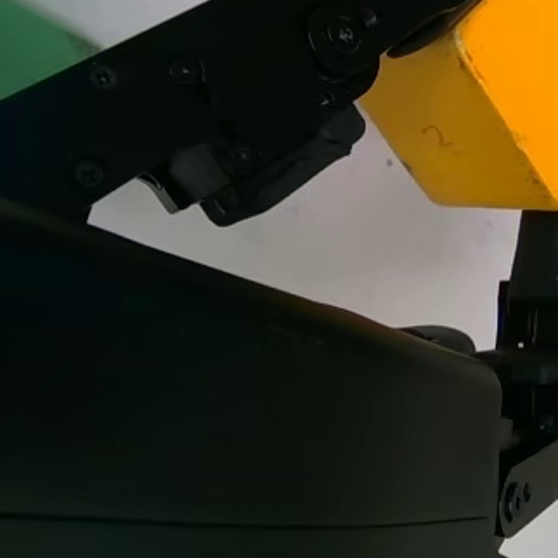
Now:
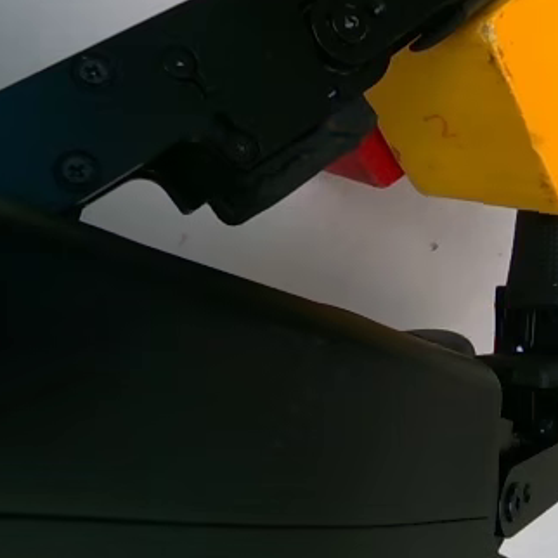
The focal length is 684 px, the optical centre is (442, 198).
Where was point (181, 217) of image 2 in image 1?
hidden
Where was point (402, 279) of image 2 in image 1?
[355, 183]
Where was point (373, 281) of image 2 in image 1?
[329, 177]
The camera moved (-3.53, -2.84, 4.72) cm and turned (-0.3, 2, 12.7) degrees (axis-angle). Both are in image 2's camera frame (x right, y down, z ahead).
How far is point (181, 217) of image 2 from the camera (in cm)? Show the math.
Match in image 1: hidden, so can't triangulate
Depth by eye ≈ 19.7 cm
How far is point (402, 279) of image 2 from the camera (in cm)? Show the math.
Match in image 1: (355, 183)
Lens distortion: small
Without the rotation = (355, 183) rotated by (0.3, -2, -12.7) degrees = (329, 202)
Parallax in y = 202 − 279 = -77 px
Pixels from centre = 202 − 198 = 4 px
Depth = (focal length × move down − pixels from centre × move ahead) / parallax = (684 × (-2.84) − 4 × 4.72) / (-77) = (-1942.56 − 18.88) / (-77) = -1961.44 / (-77) = 25.5 cm
